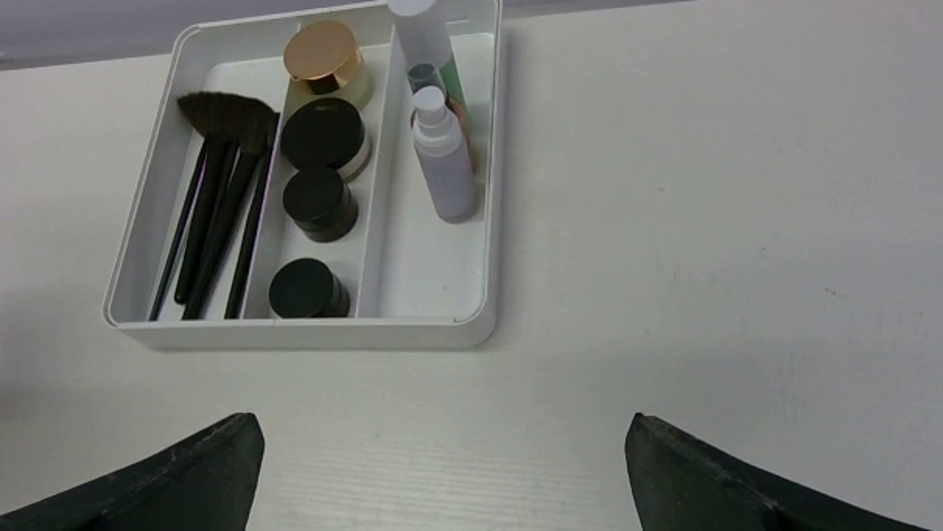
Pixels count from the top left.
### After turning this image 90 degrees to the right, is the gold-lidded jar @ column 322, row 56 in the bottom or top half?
top

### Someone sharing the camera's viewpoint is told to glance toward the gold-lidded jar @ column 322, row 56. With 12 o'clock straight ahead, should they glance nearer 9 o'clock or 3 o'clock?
9 o'clock

